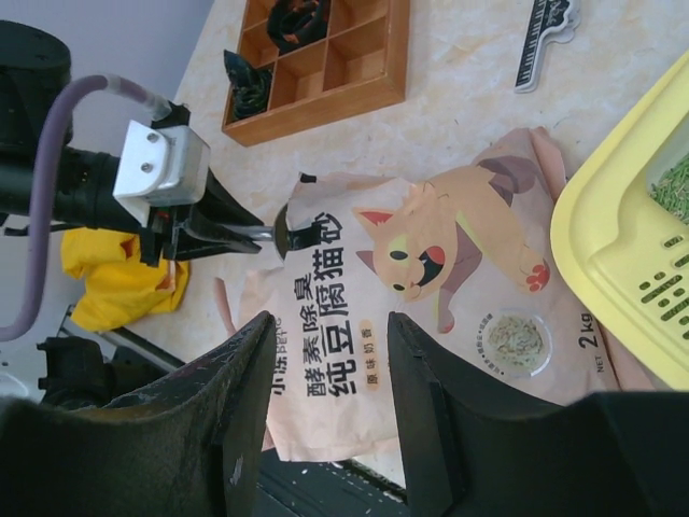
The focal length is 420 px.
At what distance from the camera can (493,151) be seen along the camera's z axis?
377 millimetres

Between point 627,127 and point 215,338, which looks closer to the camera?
point 627,127

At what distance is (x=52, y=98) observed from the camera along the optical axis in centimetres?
25.6

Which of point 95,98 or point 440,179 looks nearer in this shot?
point 440,179

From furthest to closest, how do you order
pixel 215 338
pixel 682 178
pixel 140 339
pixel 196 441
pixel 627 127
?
1. pixel 140 339
2. pixel 215 338
3. pixel 682 178
4. pixel 627 127
5. pixel 196 441

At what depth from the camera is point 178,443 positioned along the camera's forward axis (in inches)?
2.17

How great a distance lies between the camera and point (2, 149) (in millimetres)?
267

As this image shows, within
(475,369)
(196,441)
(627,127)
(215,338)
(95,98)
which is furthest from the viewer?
(95,98)

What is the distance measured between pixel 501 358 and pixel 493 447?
0.906 ft

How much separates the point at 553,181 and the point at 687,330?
16.3 centimetres

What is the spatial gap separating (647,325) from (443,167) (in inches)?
10.02

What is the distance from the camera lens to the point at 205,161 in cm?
26.1

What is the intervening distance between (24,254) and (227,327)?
52.7cm

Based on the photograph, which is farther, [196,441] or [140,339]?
[140,339]

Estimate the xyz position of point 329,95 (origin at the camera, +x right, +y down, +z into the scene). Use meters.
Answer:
(-0.017, -0.196, 0.494)

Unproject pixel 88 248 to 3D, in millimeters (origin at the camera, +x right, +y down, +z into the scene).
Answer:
(-386, -21, 632)

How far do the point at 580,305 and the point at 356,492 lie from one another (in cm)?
25.9

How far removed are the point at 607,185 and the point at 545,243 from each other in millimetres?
63

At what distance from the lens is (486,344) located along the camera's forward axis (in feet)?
1.023

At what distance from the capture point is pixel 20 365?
0.449m

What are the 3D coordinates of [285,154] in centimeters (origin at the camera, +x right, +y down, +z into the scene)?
(-8.0, -14.7, 57.8)

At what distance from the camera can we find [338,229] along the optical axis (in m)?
0.353

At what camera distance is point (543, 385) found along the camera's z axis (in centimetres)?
29.2
